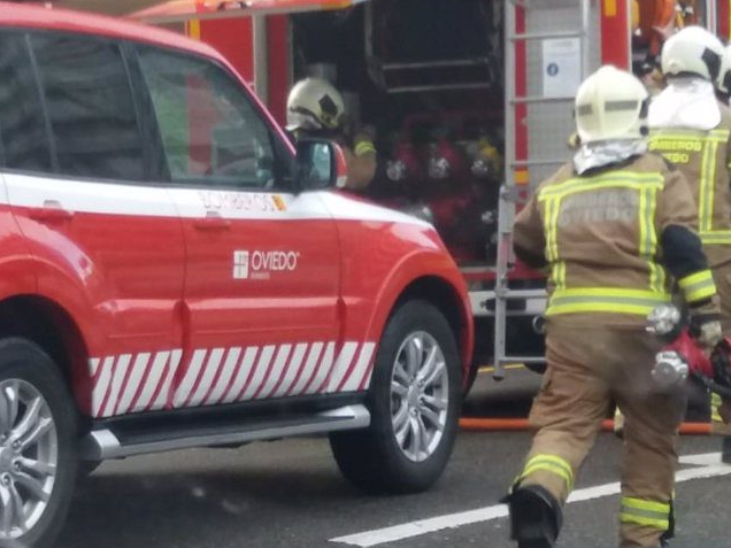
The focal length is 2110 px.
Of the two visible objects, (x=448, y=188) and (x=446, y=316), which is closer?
(x=446, y=316)

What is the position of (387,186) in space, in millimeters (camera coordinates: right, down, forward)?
(121, -470, 11372)

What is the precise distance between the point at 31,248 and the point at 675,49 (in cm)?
359

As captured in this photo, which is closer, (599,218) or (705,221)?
(599,218)

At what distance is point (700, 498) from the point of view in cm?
868

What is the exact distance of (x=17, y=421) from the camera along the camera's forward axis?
22.2 feet

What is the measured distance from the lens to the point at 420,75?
11.4 m

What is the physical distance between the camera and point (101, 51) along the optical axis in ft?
24.6

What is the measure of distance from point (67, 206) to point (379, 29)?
4.73m

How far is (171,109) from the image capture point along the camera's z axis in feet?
25.6

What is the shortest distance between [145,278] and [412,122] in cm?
435

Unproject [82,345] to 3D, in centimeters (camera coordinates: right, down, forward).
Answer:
(-93, 24, 701)

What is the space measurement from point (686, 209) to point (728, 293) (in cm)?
288

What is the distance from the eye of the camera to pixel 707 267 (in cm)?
658

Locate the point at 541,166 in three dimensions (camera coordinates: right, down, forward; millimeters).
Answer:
(869, -533, 10378)

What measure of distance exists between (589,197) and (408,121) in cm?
496

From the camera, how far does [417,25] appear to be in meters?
11.3

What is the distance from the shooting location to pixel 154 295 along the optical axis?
735cm

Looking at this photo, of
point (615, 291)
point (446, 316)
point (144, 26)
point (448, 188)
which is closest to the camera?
point (615, 291)

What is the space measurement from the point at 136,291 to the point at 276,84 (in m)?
4.53

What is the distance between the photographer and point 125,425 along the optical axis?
7.35 m

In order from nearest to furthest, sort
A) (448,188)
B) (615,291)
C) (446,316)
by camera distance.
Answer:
1. (615,291)
2. (446,316)
3. (448,188)

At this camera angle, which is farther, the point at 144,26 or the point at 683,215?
the point at 144,26
